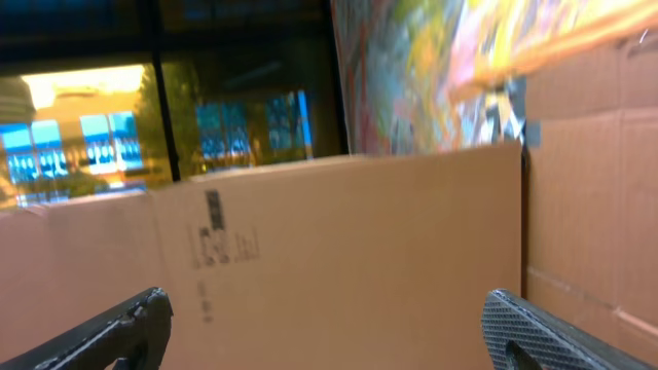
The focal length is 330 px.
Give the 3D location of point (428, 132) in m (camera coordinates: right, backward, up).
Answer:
(0.414, -1.351, 0.209)

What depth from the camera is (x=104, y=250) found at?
1.681ft

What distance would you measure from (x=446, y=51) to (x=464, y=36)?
0.409 feet

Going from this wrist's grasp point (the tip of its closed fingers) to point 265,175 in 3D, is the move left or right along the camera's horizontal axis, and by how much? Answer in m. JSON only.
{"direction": "left", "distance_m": 0.098}

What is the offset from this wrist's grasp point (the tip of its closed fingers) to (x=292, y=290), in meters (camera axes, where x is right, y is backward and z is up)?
(-0.059, -0.492, -0.153)

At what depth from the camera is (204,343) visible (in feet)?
1.872

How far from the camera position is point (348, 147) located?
3.030m

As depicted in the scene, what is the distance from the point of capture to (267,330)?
1.935ft

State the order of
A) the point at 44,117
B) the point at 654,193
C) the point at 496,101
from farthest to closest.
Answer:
the point at 44,117 → the point at 496,101 → the point at 654,193

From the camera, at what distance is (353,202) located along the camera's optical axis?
1.917 ft

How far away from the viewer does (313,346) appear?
0.613 m

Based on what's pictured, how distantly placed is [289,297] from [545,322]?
556 millimetres

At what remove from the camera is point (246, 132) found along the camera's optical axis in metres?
2.862

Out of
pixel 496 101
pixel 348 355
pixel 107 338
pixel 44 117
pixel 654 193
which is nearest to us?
pixel 107 338

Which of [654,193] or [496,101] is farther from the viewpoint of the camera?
[496,101]

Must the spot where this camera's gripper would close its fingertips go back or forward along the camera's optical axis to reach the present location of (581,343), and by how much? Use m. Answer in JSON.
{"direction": "back", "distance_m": 0.033}

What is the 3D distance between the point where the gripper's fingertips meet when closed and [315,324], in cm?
55.7

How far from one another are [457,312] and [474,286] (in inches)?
2.51

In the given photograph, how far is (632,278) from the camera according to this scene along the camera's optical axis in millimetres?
507

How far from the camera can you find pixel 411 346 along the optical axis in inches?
25.79

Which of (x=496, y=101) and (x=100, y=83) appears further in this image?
(x=100, y=83)

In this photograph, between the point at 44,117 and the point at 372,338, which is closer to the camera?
the point at 372,338

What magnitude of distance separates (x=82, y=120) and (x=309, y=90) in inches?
71.87

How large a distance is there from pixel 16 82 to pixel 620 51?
3.430m

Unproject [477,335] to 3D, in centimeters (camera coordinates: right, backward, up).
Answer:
(31.2, -68.2, -31.3)

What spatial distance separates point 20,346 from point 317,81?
106.76 inches

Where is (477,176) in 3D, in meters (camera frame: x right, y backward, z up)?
(0.285, -0.626, 0.014)
